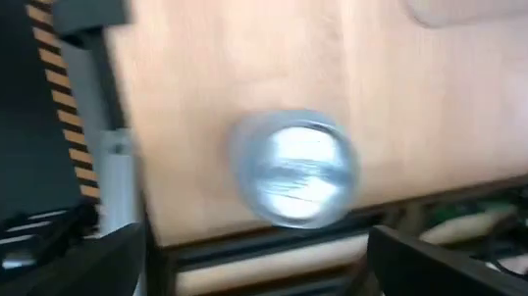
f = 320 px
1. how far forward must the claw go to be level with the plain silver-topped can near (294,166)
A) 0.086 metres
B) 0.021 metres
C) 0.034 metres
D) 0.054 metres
D
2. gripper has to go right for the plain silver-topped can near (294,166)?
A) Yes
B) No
A
